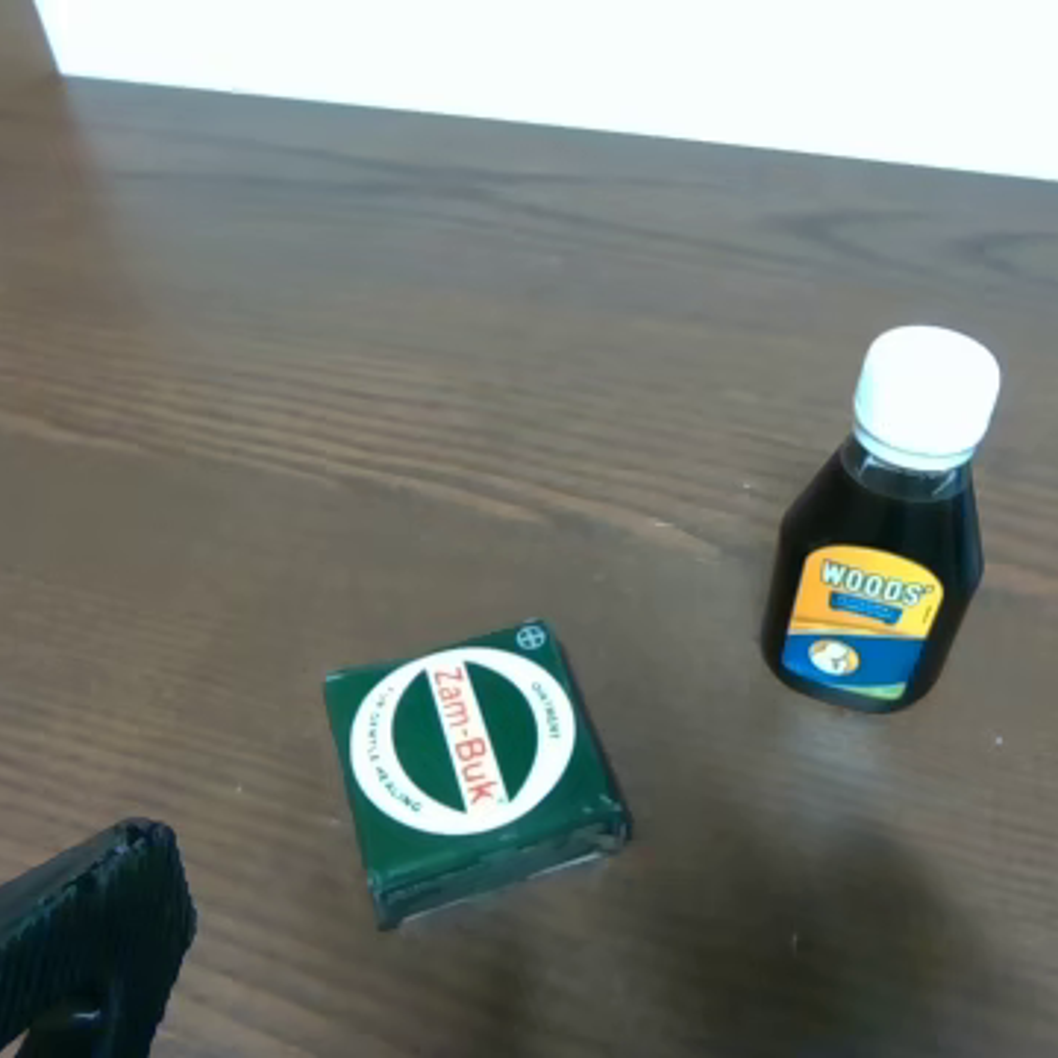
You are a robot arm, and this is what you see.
**Depth estimate for the white cap, please. Use inches. Format: JSON**
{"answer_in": 8.5}

**I'd like to know the width of the white cap. Use inches. Format: JSON**
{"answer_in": 1.2}

**the dark bottle, width
Use inches. Format: JSON**
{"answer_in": 1.7}

